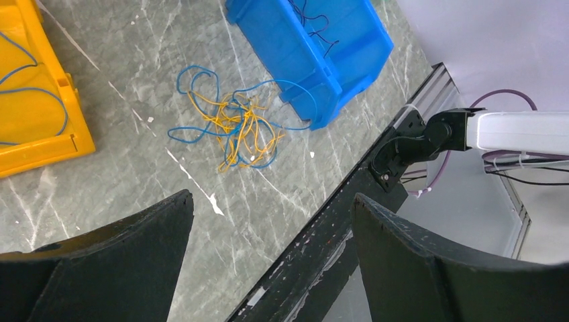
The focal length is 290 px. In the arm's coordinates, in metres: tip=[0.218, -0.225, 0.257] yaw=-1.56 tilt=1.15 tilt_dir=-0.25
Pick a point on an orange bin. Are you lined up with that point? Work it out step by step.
Orange bin: pixel (34, 147)
Going straight down, the gripper lands at: (176, 208)
Offset right in the picture ≈ -0.136 m
Offset up in the picture ≈ 0.048 m
Picture right, in the arm's axes = (cos(yaw), sin(yaw)) = (cos(-1.56), sin(-1.56)) = (0.011, -1.000)
Picture up, in the arm's axes = (-sin(yaw), cos(yaw)) = (1.000, 0.011)
Move = offset right × picture right + offset up × picture up = -0.136 × (0.011, -1.000) + 0.048 × (1.000, 0.011) = (0.047, 0.137) m
Target = tip + move = (0.218, -0.225) + (0.047, 0.137) = (0.265, -0.088) m
Distance to move = √(0.047² + 0.137²) = 0.145 m
Lined up (within 0.02 m)? 0.145 ≥ 0.02, so no
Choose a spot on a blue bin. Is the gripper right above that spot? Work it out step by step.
Blue bin: pixel (331, 84)
Going straight down, the gripper lands at: (176, 208)
Offset right in the picture ≈ 0.150 m
Offset up in the picture ≈ 0.154 m
Picture right, in the arm's axes = (cos(yaw), sin(yaw)) = (cos(-1.56), sin(-1.56)) = (0.011, -1.000)
Picture up, in the arm's axes = (-sin(yaw), cos(yaw)) = (1.000, 0.011)
Move = offset right × picture right + offset up × picture up = 0.150 × (0.011, -1.000) + 0.154 × (1.000, 0.011) = (0.156, -0.148) m
Target = tip + move = (0.218, -0.225) + (0.156, -0.148) = (0.374, -0.373) m
Distance to move = √(0.156² + (-0.148)²) = 0.215 m
Lined up (within 0.02 m)? 0.215 ≥ 0.02, so no
